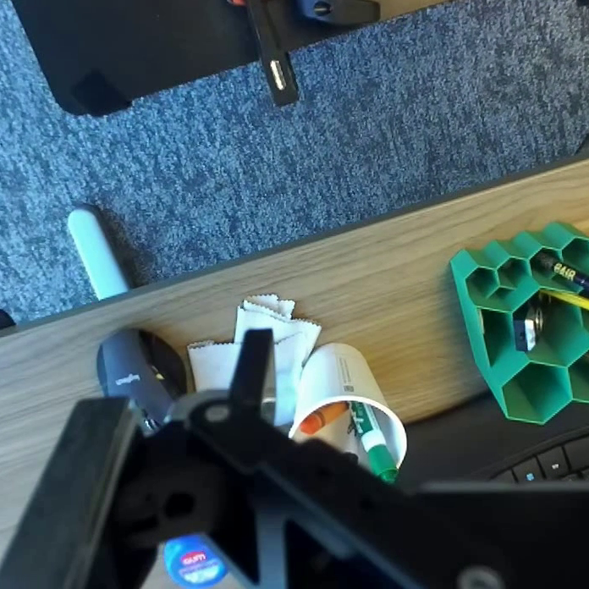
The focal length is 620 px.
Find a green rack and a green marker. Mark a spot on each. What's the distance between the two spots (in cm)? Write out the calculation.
Green rack: at (543, 378), depth: about 50.6 cm
Green marker: at (366, 429), depth: about 48.0 cm
Gap across the image: about 15.0 cm
Depth gap = 50.6 - 48.0 = 2.6 cm
Total distance = sqrt(gap across the image^2 + depth gap^2) = sqrt(15.0^2 + 2.6^2) = 15.2 cm
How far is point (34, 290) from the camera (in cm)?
130.6
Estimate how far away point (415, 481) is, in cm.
57.1
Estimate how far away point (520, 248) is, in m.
0.488
